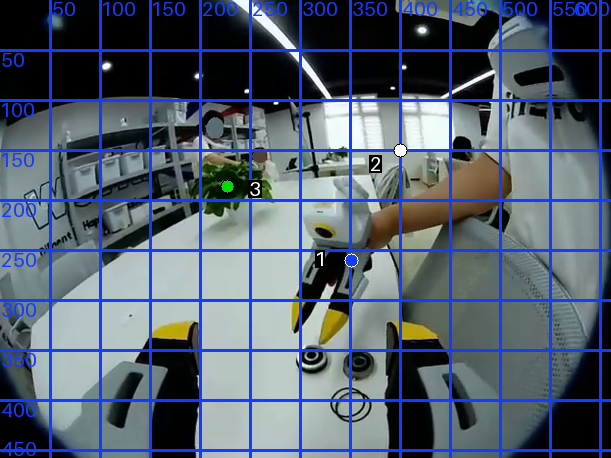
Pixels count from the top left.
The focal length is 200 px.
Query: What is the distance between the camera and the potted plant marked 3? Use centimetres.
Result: 79.4
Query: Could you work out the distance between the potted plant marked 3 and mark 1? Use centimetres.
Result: 69.8
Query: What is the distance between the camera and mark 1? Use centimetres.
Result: 24.5
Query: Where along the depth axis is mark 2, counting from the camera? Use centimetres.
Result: 494.0
